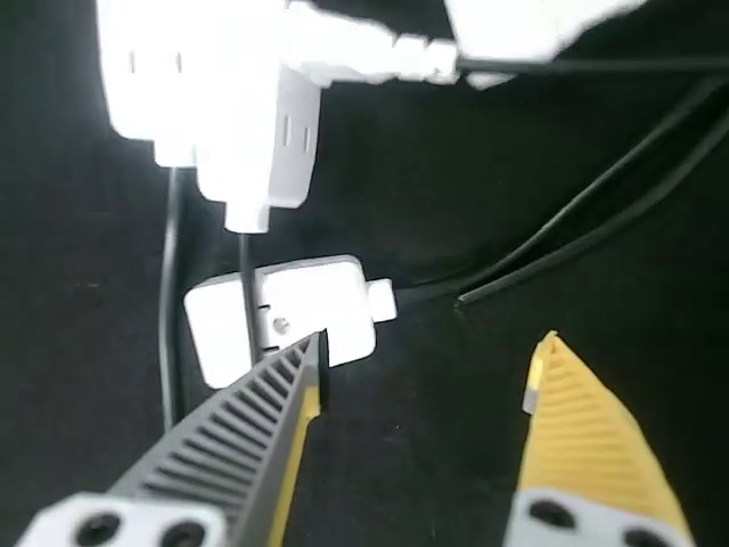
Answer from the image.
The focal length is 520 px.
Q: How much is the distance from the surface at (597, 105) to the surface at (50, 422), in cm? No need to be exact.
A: It's about 19 centimeters.
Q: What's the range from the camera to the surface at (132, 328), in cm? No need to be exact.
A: I'd estimate 16 centimeters.
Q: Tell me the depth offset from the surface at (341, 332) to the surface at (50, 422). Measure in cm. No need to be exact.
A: About 3 centimeters.
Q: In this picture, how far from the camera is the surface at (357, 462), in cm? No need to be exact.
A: It's about 17 centimeters away.
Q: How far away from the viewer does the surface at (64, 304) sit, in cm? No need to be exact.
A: It's about 16 centimeters away.
